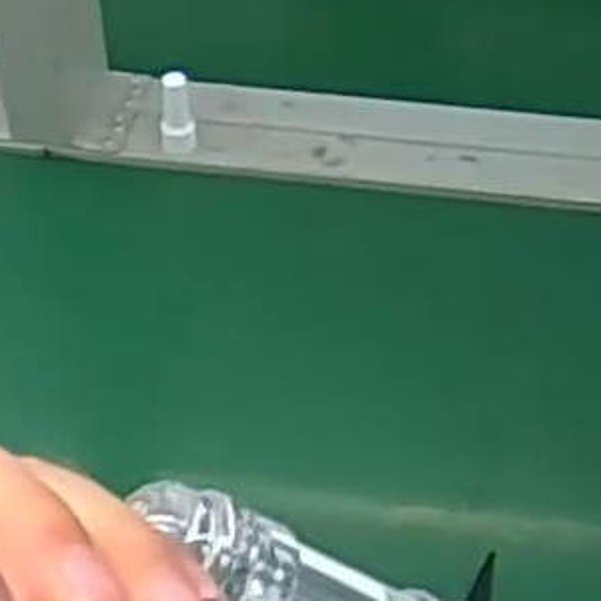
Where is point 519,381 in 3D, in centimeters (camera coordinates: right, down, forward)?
(23.8, 8.8, 140.2)

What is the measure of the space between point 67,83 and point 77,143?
1.44 inches

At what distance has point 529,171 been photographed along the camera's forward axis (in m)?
0.79

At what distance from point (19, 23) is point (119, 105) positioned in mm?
104

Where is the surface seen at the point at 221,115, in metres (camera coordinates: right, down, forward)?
(-0.050, -0.116, 0.828)

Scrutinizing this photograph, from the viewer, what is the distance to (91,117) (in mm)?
813

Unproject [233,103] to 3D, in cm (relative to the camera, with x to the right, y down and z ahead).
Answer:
(-4.2, -12.4, 83.1)

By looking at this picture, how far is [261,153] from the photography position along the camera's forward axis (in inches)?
31.68

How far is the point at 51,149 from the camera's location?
2.638ft

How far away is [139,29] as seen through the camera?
1.60 m

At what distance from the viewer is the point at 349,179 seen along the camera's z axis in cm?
79.2

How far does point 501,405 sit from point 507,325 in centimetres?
19.6

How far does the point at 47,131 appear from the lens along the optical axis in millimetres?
795

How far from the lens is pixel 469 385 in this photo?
1429 millimetres

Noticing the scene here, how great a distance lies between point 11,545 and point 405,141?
0.65 metres

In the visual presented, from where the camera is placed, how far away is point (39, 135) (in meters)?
0.79
